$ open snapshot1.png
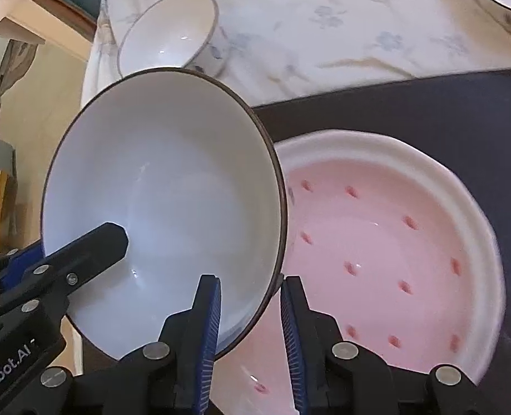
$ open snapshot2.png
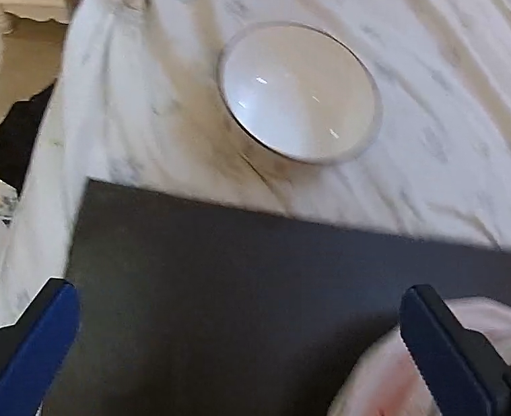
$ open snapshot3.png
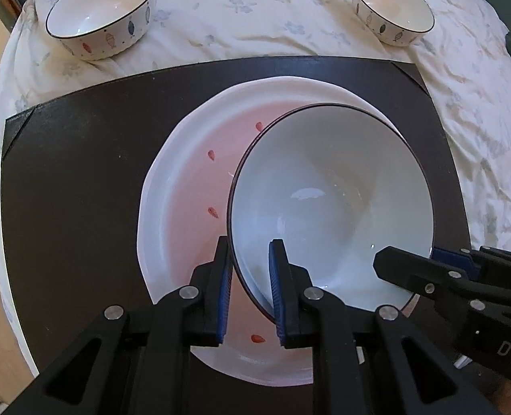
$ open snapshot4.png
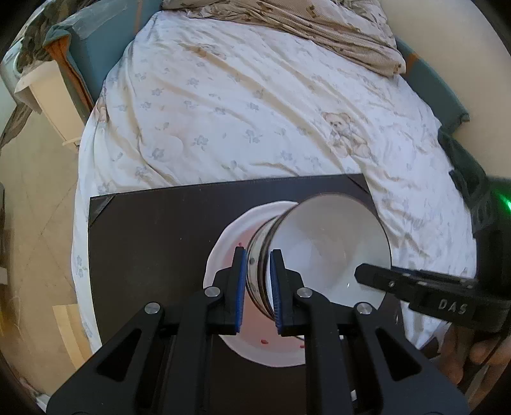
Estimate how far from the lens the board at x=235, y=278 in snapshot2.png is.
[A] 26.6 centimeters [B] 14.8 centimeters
A
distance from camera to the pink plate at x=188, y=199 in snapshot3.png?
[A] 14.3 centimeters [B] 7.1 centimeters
A
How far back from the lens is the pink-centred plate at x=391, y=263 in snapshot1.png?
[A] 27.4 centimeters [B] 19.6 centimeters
B
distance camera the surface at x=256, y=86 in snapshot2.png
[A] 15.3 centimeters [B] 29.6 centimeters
B
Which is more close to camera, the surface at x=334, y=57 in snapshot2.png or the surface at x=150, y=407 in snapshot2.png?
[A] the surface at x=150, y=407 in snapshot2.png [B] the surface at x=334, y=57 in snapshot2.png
A
